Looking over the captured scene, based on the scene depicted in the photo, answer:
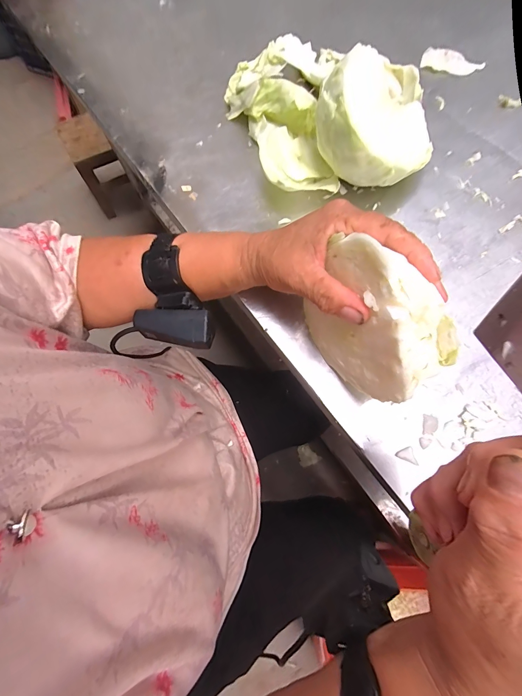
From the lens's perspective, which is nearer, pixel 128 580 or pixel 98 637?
pixel 98 637

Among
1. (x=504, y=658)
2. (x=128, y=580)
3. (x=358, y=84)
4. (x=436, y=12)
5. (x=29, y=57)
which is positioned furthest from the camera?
(x=29, y=57)

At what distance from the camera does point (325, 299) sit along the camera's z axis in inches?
8.66

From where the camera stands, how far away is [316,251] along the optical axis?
8.96 inches

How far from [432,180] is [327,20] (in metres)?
0.29

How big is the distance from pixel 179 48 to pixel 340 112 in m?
0.31

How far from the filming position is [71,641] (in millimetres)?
166

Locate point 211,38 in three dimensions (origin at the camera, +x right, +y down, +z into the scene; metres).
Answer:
(-0.069, -0.427, 0.436)

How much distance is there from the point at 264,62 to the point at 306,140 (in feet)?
0.44

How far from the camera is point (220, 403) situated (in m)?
0.49

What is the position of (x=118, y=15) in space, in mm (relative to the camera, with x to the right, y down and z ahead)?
(-200, -466, 444)

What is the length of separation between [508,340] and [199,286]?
22.5cm

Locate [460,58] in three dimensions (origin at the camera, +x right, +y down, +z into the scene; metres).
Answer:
(0.268, -0.388, 0.424)

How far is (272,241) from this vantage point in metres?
0.25

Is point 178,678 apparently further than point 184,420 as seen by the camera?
No

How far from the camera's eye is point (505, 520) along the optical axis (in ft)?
0.38

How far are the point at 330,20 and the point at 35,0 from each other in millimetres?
433

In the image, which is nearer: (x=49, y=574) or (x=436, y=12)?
(x=49, y=574)

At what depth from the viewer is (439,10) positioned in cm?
46.7

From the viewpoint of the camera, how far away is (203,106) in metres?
0.40

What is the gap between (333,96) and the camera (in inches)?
11.32

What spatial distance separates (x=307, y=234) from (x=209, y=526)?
28.4cm

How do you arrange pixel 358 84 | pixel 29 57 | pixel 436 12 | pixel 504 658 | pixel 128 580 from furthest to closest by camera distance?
pixel 29 57 → pixel 436 12 → pixel 358 84 → pixel 128 580 → pixel 504 658
